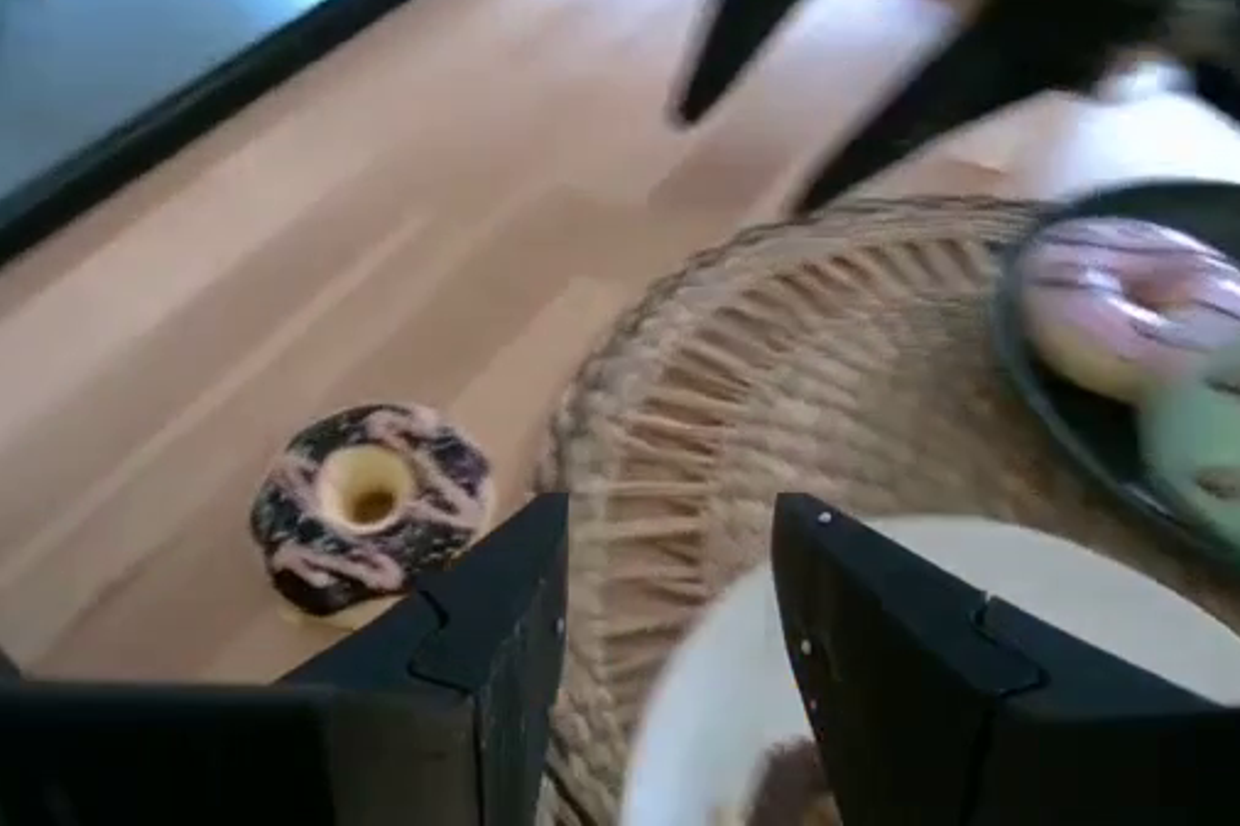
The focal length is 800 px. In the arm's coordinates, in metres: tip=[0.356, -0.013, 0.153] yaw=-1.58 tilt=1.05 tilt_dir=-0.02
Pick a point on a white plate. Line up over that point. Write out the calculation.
White plate: at (724, 707)
Spot straight below the gripper: (604, 802)
Offset right in the picture ≈ 0.035 m
Offset up in the picture ≈ 0.022 m
Picture right, in the arm's axes = (cos(yaw), sin(yaw)) = (cos(-1.58), sin(-1.58)) = (-0.009, -1.000)
Picture up, in the arm's axes = (-sin(yaw), cos(yaw)) = (1.000, -0.009)
Move = offset right × picture right + offset up × picture up = 0.035 × (-0.009, -1.000) + 0.022 × (1.000, -0.009) = (0.022, -0.035) m
Goal = tip + move = (0.356, -0.013) + (0.022, -0.035) = (0.378, -0.048) m
Length of the move = √(0.022² + (-0.035)²) = 0.041 m
Lined up to begin with (within 0.02 m)? 0.041 ≥ 0.02, so no
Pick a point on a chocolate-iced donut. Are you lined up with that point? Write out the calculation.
Chocolate-iced donut: at (376, 496)
Spot straight below the gripper: (604, 802)
Offset right in the picture ≈ -0.076 m
Offset up in the picture ≈ 0.090 m
Picture right, in the arm's axes = (cos(yaw), sin(yaw)) = (cos(-1.58), sin(-1.58)) = (-0.009, -1.000)
Picture up, in the arm's axes = (-sin(yaw), cos(yaw)) = (1.000, -0.009)
Move = offset right × picture right + offset up × picture up = -0.076 × (-0.009, -1.000) + 0.090 × (1.000, -0.009) = (0.091, 0.075) m
Goal = tip + move = (0.356, -0.013) + (0.091, 0.075) = (0.447, 0.062) m
Length of the move = √(0.091² + 0.075²) = 0.118 m
Lined up (within 0.02 m)? 0.118 ≥ 0.02, so no
